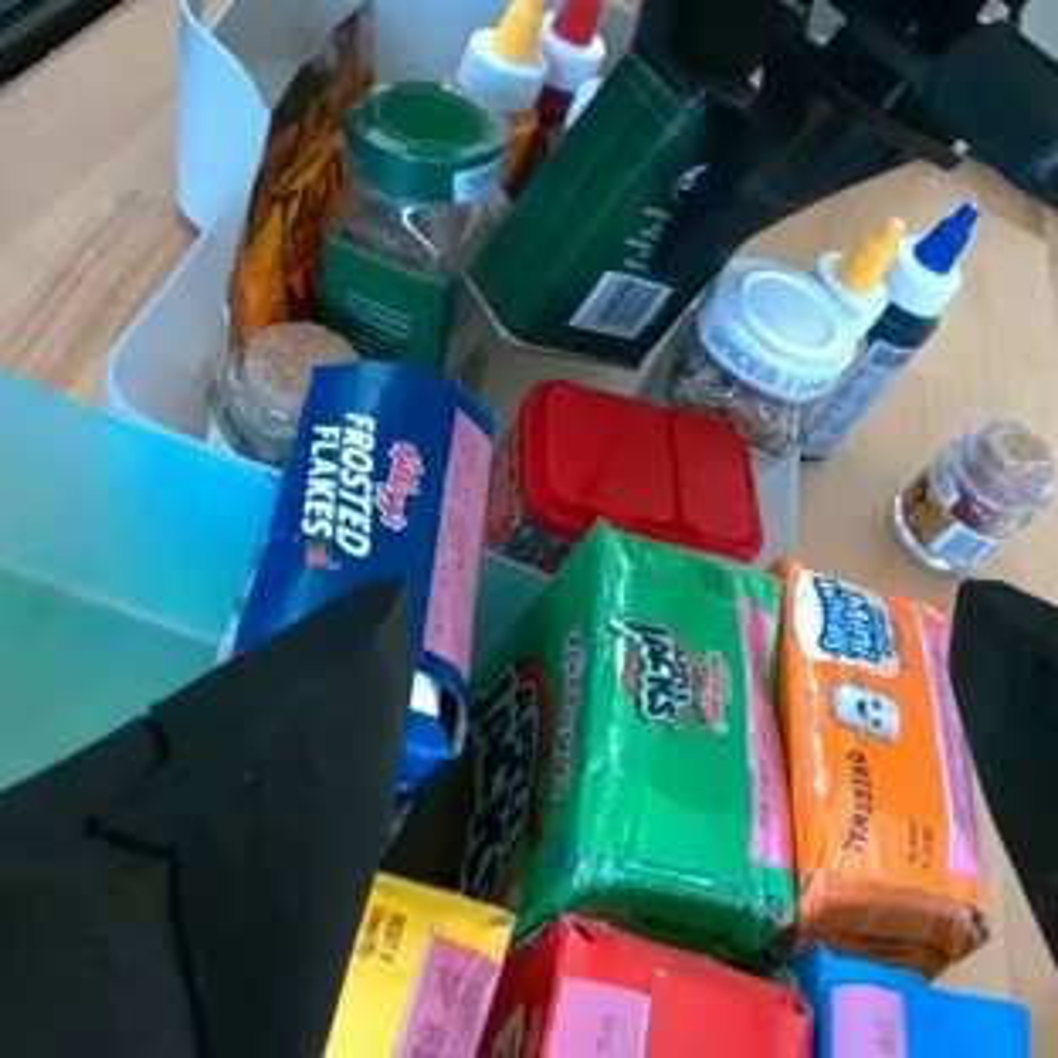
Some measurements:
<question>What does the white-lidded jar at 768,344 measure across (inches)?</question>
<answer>1.6 in</answer>
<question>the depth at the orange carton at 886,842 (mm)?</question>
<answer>187 mm</answer>
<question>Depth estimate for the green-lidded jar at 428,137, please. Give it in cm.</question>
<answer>29.4 cm</answer>
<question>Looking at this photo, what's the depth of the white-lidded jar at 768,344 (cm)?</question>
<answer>30.2 cm</answer>
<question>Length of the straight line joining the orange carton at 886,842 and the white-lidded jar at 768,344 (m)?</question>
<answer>0.149 m</answer>
